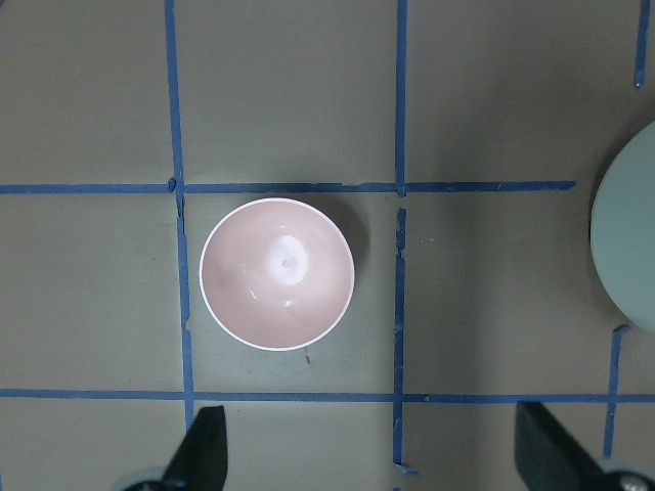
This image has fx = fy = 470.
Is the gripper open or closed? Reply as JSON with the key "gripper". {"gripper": "open"}
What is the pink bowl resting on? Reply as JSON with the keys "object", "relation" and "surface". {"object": "pink bowl", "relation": "on", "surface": "grey tabletop marked with tape"}
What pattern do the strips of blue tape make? A grid of squares
Checking: how far is point [375, 81] from my camera right now (inches)? 19.4 inches
Tell me the distance from the viewpoint to the spot near [632, 240]. Use inches. 17.3 inches
